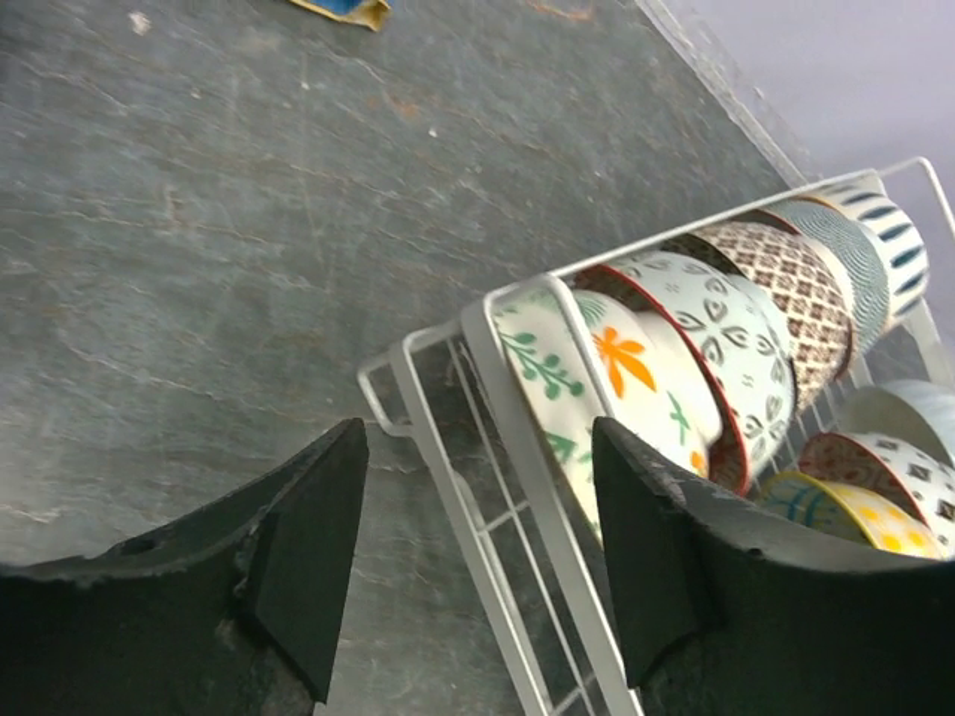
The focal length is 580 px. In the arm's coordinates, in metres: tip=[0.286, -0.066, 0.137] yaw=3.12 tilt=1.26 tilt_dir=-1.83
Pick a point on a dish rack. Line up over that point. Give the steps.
Dish rack: pixel (488, 463)
Going straight down, the gripper lands at: (304, 473)
Gap right in the image ≈ 0.095 m
Gap up in the image ≈ 0.010 m
Image right, in the arm's axes = (cos(yaw), sin(yaw)) = (cos(3.12), sin(3.12)) = (-1.000, 0.022)
Image up, in the arm's axes = (-sin(yaw), cos(yaw)) = (-0.022, -1.000)
Move = gap right × image right + gap up × image up = 0.095 × (-1.000, 0.022) + 0.010 × (-0.022, -1.000) = (-0.095, -0.008) m
Goal = tip + move = (0.286, -0.066) + (-0.095, -0.008) = (0.191, -0.074) m
Distance to move = √((-0.095)² + (-0.008)²) = 0.095 m
Lined up before moving (within 0.02 m)? 0.095 ≥ 0.02, so no
